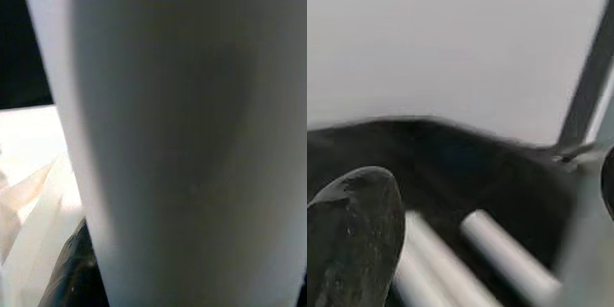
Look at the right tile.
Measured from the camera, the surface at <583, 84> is ninety centimetres away.
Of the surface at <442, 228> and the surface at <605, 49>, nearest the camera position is the surface at <442, 228>.
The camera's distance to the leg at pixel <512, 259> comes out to forty-eight centimetres.
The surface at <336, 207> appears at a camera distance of eight centimetres.
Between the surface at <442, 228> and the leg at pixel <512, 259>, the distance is eight centimetres.
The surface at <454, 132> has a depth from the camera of sixty-five centimetres.
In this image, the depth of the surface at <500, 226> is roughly fifty-four centimetres.
